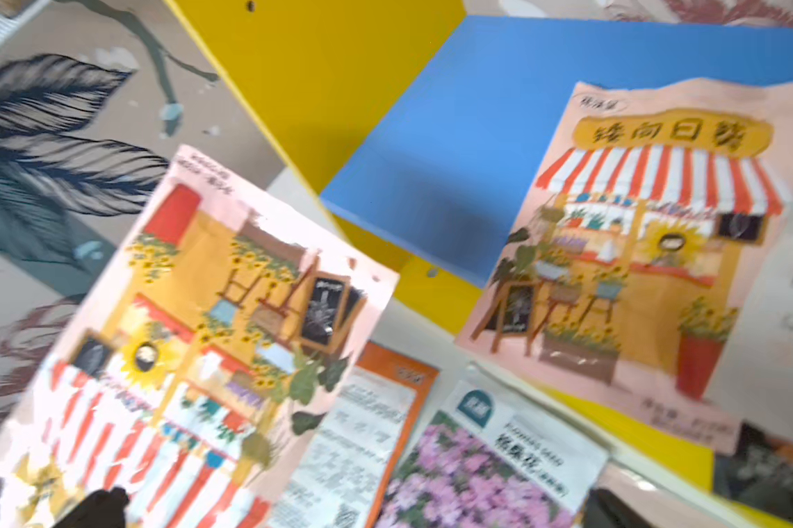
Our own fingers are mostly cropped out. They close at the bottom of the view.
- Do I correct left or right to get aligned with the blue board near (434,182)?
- Right, I think.
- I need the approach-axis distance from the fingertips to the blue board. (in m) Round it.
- About 0.23m.
